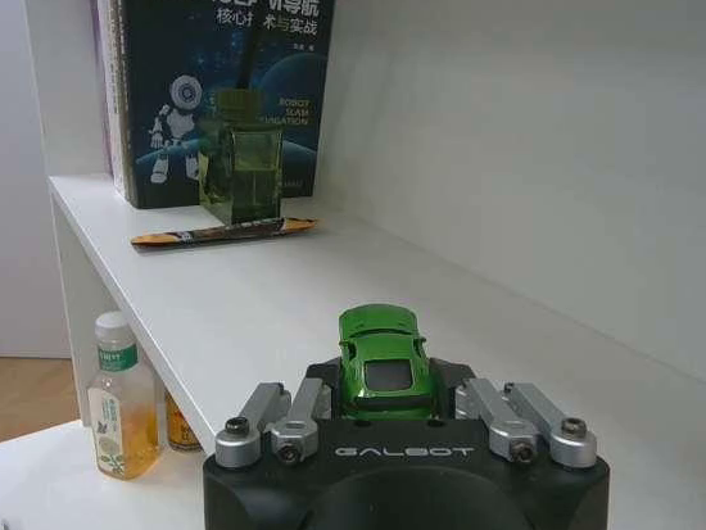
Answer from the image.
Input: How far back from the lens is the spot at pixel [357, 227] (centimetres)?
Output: Close to 47.0 centimetres.
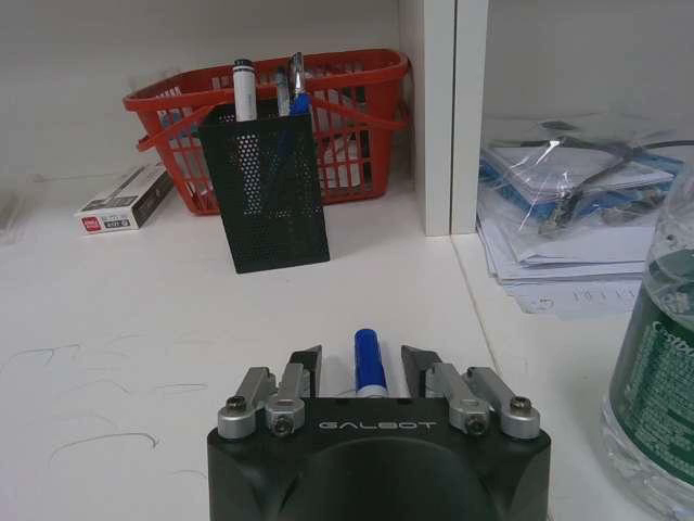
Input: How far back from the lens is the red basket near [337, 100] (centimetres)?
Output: Close to 34.5 centimetres.
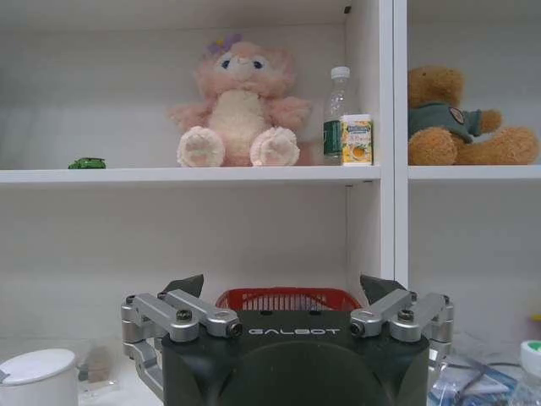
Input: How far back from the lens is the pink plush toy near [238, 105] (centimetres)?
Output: Close to 56.7 centimetres.
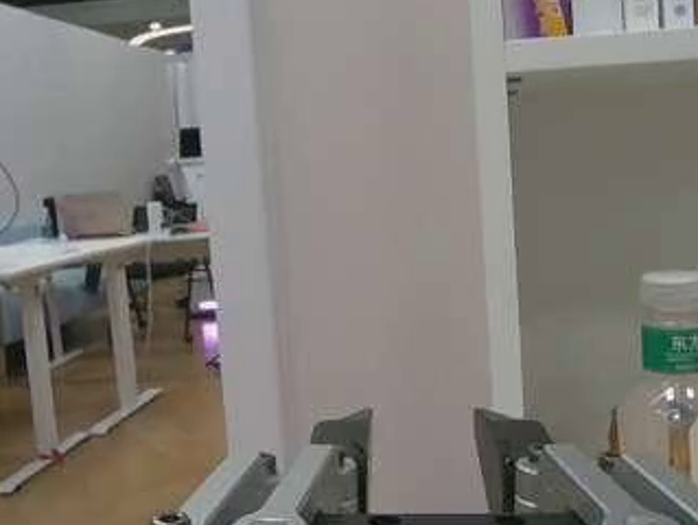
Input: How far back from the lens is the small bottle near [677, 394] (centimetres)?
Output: Close to 49.7 centimetres.
